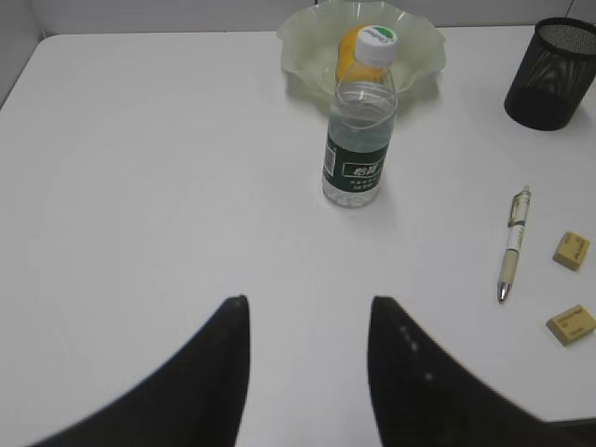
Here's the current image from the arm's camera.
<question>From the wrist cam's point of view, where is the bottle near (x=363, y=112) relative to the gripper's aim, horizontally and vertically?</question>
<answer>0.05 m to the right, then 0.01 m up</answer>
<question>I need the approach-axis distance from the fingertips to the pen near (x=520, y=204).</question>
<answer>0.32 m</answer>
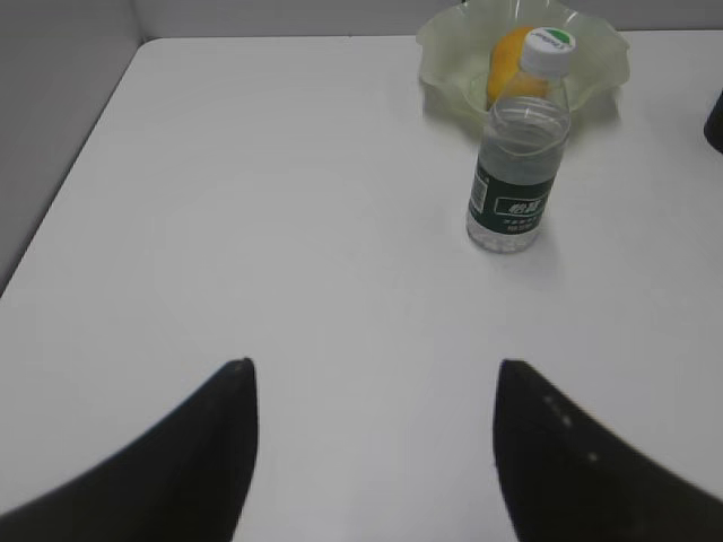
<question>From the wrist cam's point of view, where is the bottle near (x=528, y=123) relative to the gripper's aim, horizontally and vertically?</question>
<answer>0.10 m to the right, then 0.02 m up</answer>
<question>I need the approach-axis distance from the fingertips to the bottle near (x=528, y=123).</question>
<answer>0.27 m</answer>
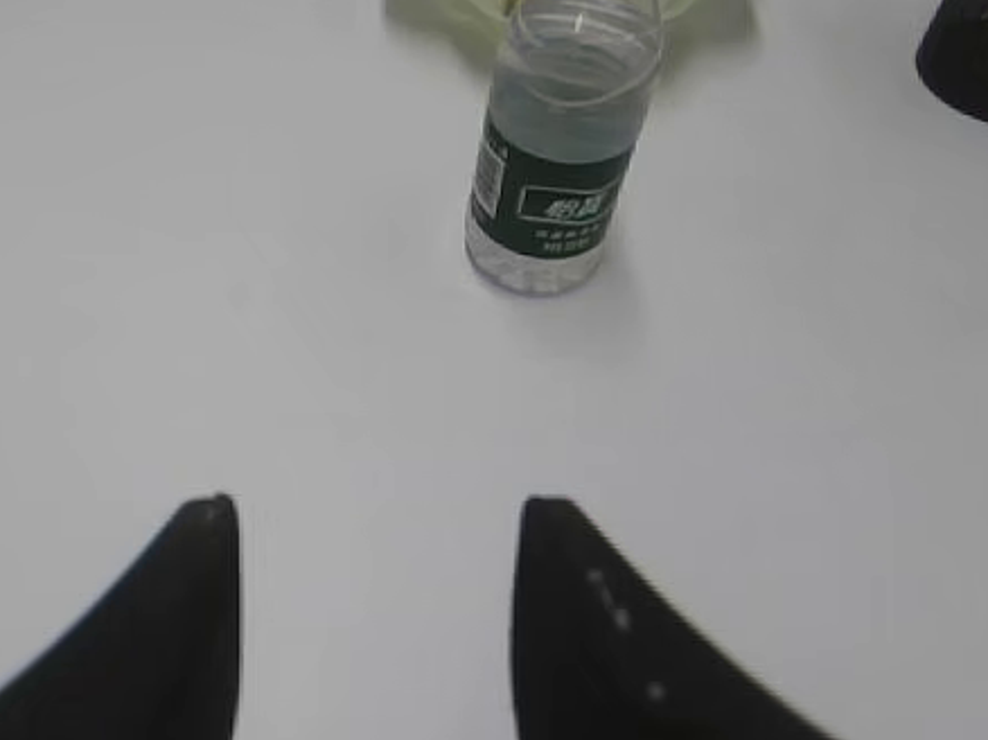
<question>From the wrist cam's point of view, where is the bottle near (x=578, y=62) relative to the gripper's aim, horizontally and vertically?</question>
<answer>0.07 m to the right, then 0.01 m up</answer>
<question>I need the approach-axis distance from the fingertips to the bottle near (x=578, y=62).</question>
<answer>0.28 m</answer>
